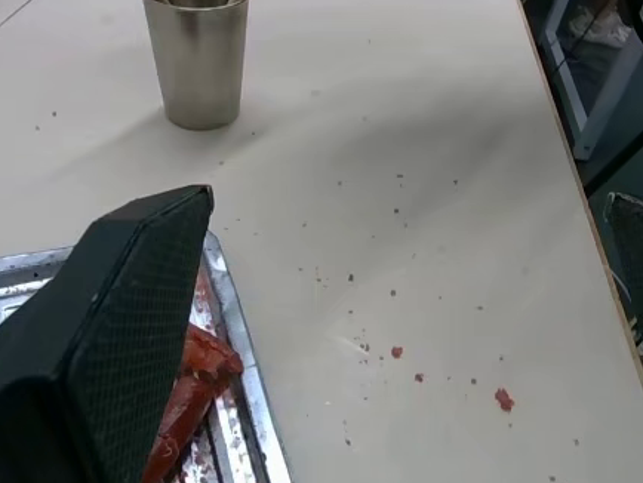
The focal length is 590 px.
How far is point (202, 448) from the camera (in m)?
0.216
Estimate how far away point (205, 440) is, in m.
0.218
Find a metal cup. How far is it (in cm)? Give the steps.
Position in the image: (197, 33)
Edges: (154, 55), (245, 35)
Span in pixels = √((245 - 154)² + (55 - 35)²) = 93 px
Real span ≈ 5.3 cm
Depth = focal length · real span / span in pixels = 590 · 5.3 / 93 = 33.6 cm
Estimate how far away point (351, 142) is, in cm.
37.5
